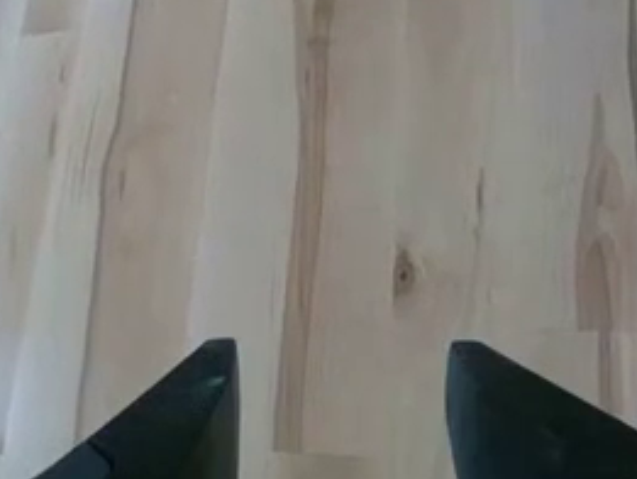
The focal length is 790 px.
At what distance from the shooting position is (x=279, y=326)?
309mm

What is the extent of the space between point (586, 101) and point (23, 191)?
26.3 centimetres

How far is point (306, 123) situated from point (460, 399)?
0.244 m

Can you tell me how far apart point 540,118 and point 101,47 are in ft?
0.730

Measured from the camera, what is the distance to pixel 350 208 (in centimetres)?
31.4

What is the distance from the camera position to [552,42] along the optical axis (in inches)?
11.92

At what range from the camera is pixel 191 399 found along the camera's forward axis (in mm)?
85

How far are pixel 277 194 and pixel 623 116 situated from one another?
0.135 meters

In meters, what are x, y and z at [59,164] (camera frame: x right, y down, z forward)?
(-0.127, -0.037, 0.381)

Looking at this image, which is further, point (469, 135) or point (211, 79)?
point (211, 79)

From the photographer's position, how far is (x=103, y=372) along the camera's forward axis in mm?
334

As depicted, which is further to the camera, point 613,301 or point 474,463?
point 613,301

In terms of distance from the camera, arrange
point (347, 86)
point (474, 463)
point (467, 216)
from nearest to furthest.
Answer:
point (474, 463) < point (467, 216) < point (347, 86)

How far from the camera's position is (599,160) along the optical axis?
282mm

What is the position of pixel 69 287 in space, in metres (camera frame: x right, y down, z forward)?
(-0.114, 0.022, 0.356)

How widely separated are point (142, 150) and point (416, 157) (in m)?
0.131

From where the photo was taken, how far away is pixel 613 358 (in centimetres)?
26.1

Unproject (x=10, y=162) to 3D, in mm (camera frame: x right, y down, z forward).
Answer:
(-157, -39, 395)

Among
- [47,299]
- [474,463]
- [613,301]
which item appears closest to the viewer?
[474,463]

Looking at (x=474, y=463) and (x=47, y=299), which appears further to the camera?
(x=47, y=299)

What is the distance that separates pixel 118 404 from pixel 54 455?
3.7cm

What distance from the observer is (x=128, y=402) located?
0.326m

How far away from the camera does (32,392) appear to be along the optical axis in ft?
1.133
